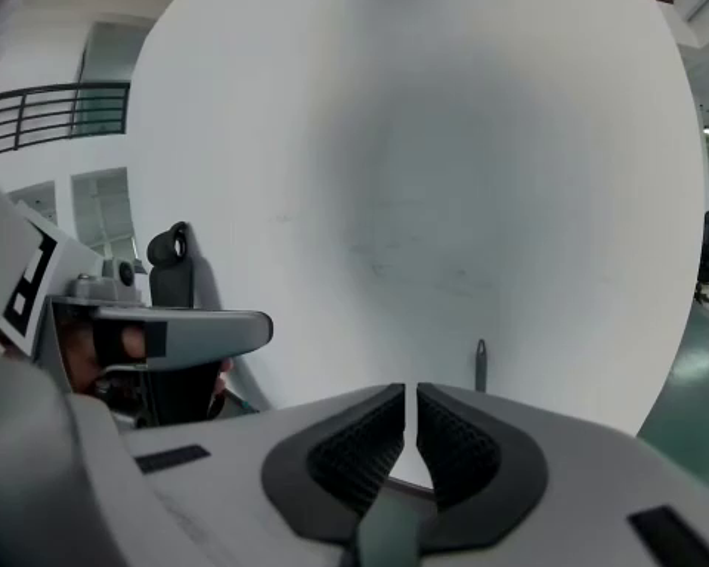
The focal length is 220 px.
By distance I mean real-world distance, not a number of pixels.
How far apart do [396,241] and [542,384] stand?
35.9 cm

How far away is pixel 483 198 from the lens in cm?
25.7

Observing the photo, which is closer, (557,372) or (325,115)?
(557,372)

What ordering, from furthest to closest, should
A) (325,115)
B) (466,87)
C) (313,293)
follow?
(313,293) > (325,115) > (466,87)

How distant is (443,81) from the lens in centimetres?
23.1

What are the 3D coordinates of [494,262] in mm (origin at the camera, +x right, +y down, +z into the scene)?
(197, -29, 273)

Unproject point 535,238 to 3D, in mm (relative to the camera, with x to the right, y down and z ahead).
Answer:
(238, -59, 229)

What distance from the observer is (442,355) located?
1.219ft

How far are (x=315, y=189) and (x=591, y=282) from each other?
19.52 inches

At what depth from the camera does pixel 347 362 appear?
1.707 ft

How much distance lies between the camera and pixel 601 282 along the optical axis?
0.186 metres

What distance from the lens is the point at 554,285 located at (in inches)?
9.03

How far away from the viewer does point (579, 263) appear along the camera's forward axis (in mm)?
200

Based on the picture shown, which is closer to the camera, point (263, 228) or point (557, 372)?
point (557, 372)

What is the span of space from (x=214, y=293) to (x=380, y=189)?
79.1 centimetres

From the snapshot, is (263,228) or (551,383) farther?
(263,228)

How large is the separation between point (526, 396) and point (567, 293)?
0.689ft

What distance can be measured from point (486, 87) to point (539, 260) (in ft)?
0.840

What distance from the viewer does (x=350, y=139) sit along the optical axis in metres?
0.348

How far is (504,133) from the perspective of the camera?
8.35 inches

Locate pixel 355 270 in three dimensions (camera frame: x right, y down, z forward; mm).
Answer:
(1, -24, 426)

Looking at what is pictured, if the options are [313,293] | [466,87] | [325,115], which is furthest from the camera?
[313,293]

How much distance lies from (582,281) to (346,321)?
433mm
